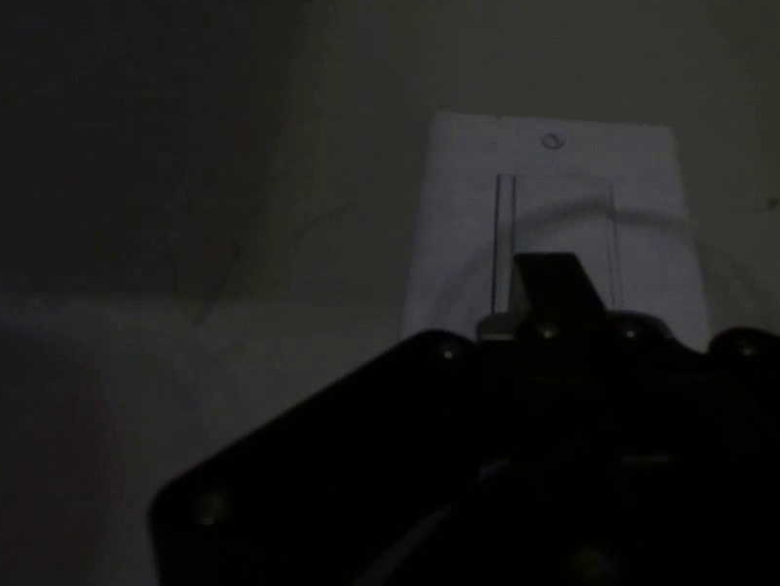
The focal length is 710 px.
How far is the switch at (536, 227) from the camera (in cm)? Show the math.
Physical size ≈ 8.2 cm
Edges: (417, 223), (694, 234)
Size in the image = √((694 − 417)² + (234 − 223)²) = 277 px
Distance from the camera = focal length × physical size ÷ size in the image = 710 × 8.2 ÷ 277 = 21.0 cm
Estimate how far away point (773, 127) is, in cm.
24.1
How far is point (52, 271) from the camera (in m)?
0.194
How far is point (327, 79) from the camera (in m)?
0.251
